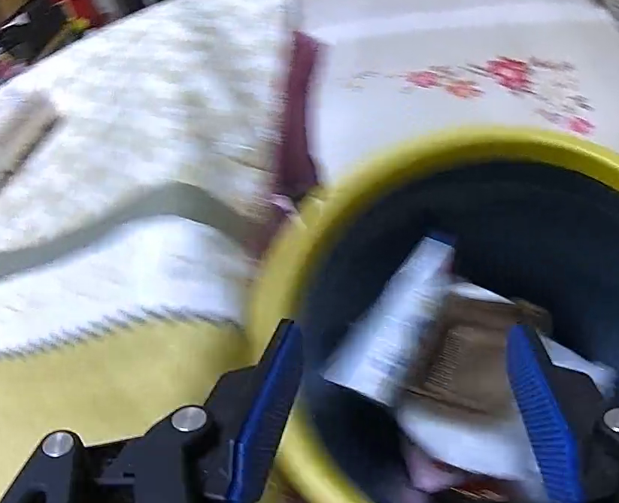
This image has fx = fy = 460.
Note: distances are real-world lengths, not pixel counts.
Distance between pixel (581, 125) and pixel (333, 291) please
Close to 81.3 centimeters.
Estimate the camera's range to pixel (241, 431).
That's 8.0 centimeters.
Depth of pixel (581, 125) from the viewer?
I'd say 80.8 centimeters.
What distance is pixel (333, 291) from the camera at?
27.1 centimeters, roughly.
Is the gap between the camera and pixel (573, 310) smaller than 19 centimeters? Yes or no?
no
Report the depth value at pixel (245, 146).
27.5 centimeters.
